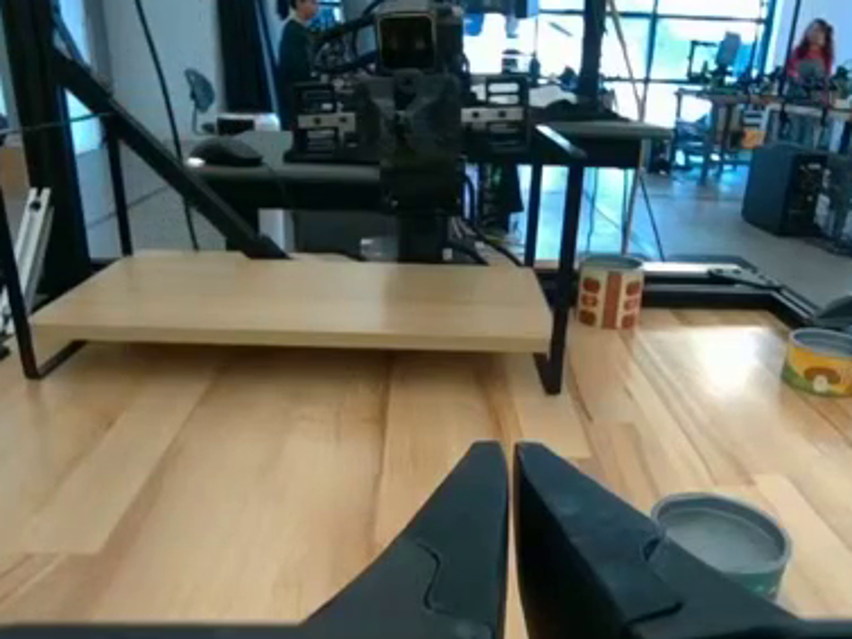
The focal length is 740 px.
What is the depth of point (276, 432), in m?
0.493
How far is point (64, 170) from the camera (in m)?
0.706
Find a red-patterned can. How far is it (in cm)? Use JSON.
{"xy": [611, 285], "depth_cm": 69.4}
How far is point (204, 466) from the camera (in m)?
0.450
